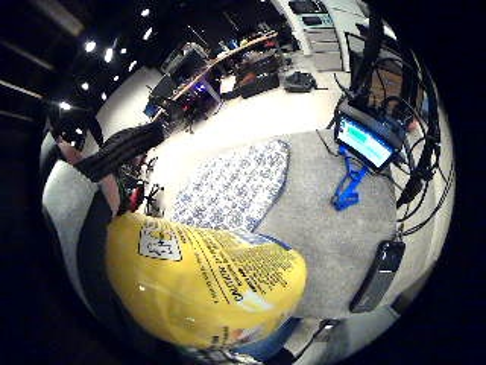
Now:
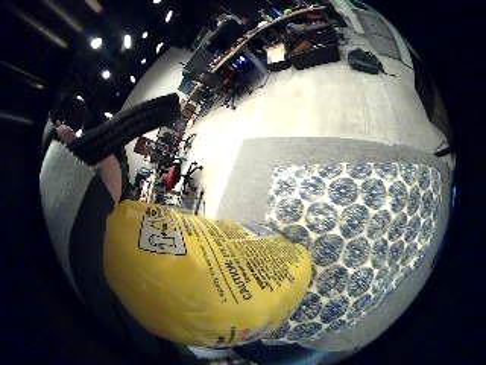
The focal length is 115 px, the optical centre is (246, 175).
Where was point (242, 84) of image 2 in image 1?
[199, 111]
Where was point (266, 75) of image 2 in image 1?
[220, 103]
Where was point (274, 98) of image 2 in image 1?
[223, 123]
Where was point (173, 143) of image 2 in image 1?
[136, 166]
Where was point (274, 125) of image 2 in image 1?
[221, 146]
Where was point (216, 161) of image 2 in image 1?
[176, 181]
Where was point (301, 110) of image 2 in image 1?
[242, 132]
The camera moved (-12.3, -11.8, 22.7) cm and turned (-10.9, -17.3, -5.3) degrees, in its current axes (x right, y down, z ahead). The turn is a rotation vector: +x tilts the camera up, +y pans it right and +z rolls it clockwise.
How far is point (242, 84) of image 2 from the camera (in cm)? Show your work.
In image 1: (199, 111)
Lens distortion: too large to triangulate
Depth ≈ 178.7 cm
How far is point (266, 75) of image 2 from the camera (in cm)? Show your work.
In image 1: (220, 103)
Lens distortion: too large to triangulate
Depth ≈ 139.1 cm
